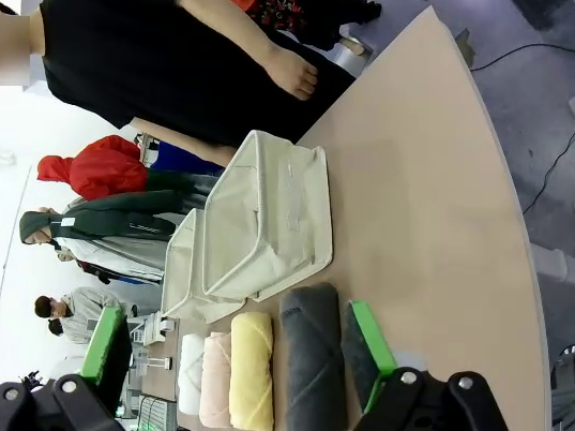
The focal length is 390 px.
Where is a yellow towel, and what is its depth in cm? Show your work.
Pixel: (253, 328)
Endpoints: (231, 373), (270, 373)
Size in the image = 270 - 231 = 39 px
True size ≈ 6.9 cm
Distance from the camera = focal length · true size / size in the image = 390 · 6.9 / 39 = 69.0 cm
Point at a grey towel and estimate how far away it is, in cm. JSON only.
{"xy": [309, 310], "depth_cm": 50.8}
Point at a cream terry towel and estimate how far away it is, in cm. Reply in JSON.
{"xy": [214, 406], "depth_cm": 76.4}
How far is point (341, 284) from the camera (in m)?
0.548
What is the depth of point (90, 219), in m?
2.157
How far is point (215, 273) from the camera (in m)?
0.783
